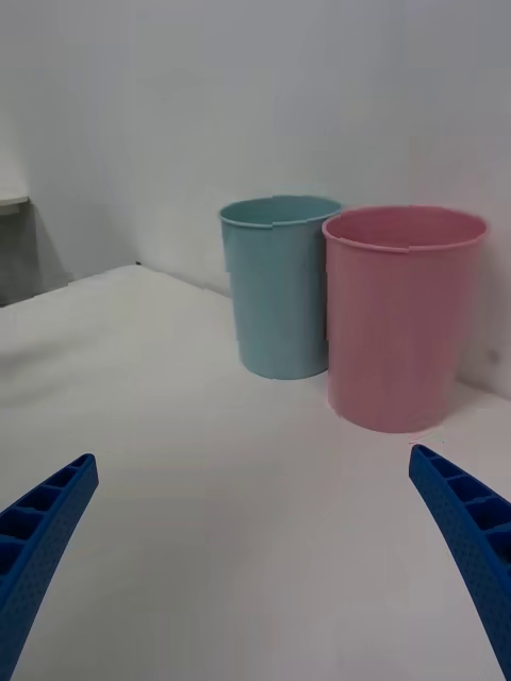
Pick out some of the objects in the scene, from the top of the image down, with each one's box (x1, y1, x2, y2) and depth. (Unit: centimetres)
1. light blue trash bin: [219, 196, 342, 379]; 48.7 cm
2. pink trash bin: [323, 206, 488, 432]; 38.4 cm

